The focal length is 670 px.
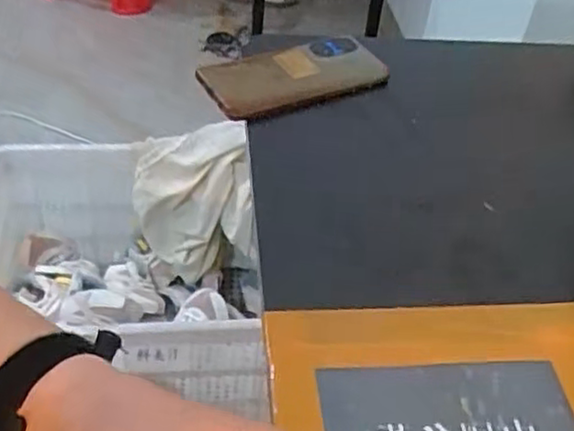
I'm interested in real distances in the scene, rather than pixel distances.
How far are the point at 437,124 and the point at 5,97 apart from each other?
57.37 inches

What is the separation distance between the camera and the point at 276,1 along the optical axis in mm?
2092

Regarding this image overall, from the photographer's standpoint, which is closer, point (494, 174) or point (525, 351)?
point (525, 351)

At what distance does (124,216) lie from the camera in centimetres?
121.9

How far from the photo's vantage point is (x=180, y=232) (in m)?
1.195

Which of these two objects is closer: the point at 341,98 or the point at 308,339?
the point at 308,339

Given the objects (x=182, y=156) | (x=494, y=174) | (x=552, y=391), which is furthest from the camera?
(x=182, y=156)

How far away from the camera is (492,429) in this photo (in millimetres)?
374

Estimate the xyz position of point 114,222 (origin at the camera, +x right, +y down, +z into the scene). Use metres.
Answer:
(-0.313, 0.012, 1.227)

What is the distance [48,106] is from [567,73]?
4.553 ft

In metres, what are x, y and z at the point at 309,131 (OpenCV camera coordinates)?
(0.019, -0.071, 0.559)

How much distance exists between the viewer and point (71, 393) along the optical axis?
281 millimetres

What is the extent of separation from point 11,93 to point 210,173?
2.843ft

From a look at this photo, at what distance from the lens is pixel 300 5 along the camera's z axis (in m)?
2.191

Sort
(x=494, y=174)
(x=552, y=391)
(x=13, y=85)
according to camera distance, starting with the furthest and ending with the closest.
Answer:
(x=13, y=85) → (x=494, y=174) → (x=552, y=391)

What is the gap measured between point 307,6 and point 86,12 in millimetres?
705

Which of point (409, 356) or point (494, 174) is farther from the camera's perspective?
point (494, 174)

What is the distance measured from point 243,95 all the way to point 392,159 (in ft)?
0.443

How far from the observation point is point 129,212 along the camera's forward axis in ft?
3.987

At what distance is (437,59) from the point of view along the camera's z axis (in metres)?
0.621

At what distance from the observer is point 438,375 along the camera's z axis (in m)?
0.395

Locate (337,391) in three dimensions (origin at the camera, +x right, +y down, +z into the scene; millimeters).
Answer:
(28, 96, 380)

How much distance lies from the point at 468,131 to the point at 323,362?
0.871 feet
